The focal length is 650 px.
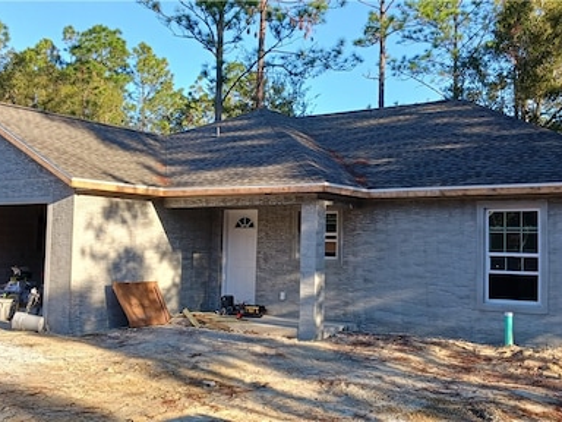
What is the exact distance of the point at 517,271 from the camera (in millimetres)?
11442

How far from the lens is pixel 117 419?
641cm

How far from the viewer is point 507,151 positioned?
12.6m

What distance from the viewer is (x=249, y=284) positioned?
14.5 m

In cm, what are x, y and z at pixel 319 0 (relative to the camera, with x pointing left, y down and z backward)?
(-187, -1012, -3145)

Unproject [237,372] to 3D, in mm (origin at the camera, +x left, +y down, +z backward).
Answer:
(579, 2170, -8760)

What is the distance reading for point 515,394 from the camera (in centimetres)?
774

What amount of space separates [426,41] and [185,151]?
60.6ft

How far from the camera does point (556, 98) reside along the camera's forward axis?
23.9 metres

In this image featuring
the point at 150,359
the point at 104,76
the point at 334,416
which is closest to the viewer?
the point at 334,416

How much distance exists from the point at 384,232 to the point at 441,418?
6180mm

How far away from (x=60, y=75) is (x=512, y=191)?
102ft

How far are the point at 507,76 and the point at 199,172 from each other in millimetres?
15249

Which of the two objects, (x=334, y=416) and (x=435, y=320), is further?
(x=435, y=320)

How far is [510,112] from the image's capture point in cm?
2585

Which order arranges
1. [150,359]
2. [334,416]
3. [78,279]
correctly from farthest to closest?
1. [78,279]
2. [150,359]
3. [334,416]

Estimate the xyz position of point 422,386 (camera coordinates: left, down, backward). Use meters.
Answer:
(-1.77, 2.19, -8.18)

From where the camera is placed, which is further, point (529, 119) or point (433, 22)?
point (433, 22)

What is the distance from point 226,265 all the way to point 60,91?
2391 centimetres

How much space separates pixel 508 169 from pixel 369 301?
358 centimetres

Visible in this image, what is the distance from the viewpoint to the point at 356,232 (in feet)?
42.5

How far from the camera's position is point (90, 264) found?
39.5ft

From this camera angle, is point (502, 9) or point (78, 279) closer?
point (78, 279)
